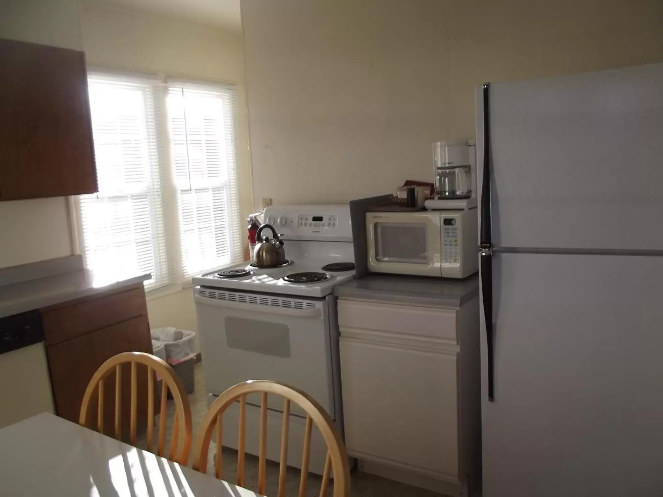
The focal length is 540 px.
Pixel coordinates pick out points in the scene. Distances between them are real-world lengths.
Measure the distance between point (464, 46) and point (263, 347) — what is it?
170 centimetres

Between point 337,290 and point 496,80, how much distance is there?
4.04ft

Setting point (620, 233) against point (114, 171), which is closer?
point (620, 233)

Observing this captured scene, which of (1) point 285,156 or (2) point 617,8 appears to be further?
(1) point 285,156

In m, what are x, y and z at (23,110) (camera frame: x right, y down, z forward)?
(-1.45, -0.65, 2.54)

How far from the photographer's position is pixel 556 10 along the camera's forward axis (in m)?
2.33

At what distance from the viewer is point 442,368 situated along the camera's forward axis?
212 cm

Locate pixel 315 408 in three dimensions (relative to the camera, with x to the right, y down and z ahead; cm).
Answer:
(-3, 34, 114)

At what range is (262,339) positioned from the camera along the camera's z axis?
8.13 feet

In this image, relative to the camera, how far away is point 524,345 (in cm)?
189

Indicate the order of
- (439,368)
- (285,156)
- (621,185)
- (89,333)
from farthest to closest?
(285,156) > (89,333) > (439,368) > (621,185)

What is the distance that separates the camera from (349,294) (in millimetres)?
2289

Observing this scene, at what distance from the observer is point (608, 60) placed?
2264mm

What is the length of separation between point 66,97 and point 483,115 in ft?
6.86

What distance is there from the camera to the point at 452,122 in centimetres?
262

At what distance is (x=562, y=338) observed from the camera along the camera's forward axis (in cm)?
183

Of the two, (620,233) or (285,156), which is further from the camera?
(285,156)

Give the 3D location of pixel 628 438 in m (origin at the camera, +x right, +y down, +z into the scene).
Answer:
(0.98, 0.63, 1.77)

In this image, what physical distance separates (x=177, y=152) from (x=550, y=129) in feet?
9.56

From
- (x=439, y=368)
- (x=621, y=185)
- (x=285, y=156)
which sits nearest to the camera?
(x=621, y=185)

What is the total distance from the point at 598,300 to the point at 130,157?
2.99m

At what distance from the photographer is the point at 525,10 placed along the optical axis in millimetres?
2393

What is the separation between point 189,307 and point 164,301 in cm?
25
